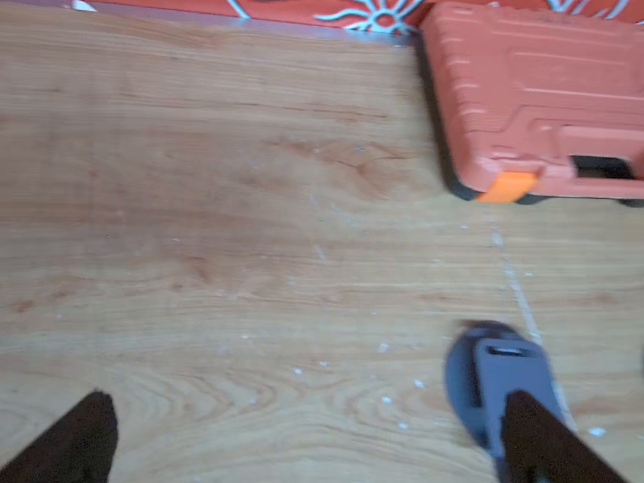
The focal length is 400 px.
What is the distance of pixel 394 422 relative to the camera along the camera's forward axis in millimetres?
296

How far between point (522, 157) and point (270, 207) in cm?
20.8

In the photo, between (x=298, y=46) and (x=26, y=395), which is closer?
(x=26, y=395)

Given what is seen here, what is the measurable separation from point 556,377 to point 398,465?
0.14 meters

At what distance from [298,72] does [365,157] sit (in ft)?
0.36

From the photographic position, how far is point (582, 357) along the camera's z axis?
0.34 meters

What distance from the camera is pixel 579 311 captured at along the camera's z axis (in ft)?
1.16

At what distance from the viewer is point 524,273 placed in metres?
0.36

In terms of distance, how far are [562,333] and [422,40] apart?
30.6cm

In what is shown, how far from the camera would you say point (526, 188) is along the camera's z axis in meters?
0.35

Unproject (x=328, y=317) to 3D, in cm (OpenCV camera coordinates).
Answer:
(0.4, 5.1, 31.1)

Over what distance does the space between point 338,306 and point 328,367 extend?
4.1 cm

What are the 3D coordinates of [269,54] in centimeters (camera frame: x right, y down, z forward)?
(-5.5, -18.2, 39.2)

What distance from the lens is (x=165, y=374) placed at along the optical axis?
27.6 centimetres

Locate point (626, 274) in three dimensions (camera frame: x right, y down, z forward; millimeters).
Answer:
(270, 24, 377)

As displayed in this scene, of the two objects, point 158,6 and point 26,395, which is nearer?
point 26,395

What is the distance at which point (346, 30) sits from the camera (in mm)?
424

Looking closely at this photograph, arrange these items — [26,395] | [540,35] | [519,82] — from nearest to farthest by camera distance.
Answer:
[26,395]
[519,82]
[540,35]

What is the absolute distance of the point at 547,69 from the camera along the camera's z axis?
37.7 centimetres

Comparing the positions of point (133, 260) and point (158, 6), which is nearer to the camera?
point (133, 260)

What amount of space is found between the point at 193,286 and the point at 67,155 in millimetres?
149

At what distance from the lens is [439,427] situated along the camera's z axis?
0.986ft

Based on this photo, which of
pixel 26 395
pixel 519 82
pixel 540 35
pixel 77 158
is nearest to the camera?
pixel 26 395
